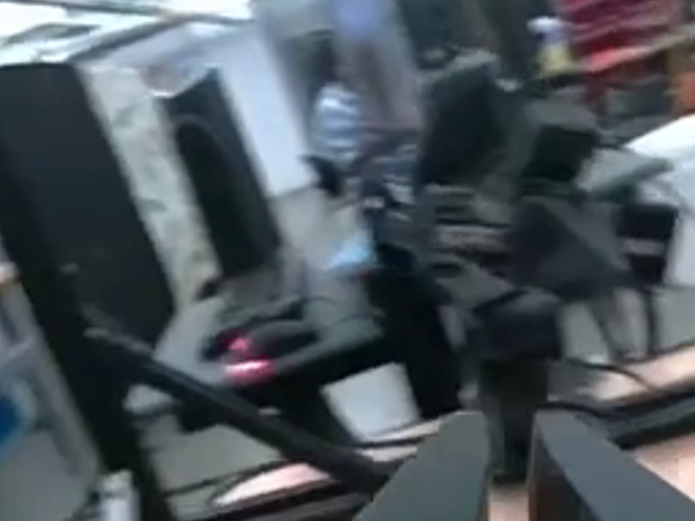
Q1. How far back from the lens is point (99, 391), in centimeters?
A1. 75.9 cm

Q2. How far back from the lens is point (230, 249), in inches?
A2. 68.5 in

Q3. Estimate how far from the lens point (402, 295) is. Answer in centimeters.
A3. 108.0 cm

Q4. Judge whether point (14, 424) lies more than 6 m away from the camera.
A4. no

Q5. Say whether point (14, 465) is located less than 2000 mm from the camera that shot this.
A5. no

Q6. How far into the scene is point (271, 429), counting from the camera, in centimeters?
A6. 77.7 cm

